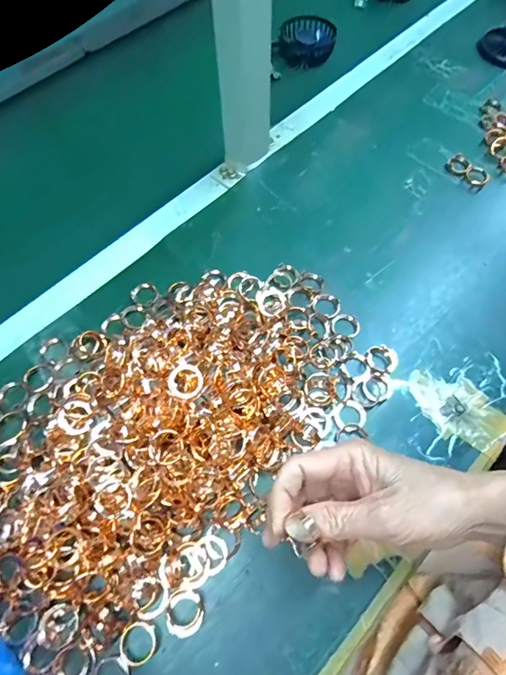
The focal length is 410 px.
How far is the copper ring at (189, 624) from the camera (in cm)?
31.3
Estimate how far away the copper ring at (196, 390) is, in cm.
34.7
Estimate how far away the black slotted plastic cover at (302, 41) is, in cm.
65.6
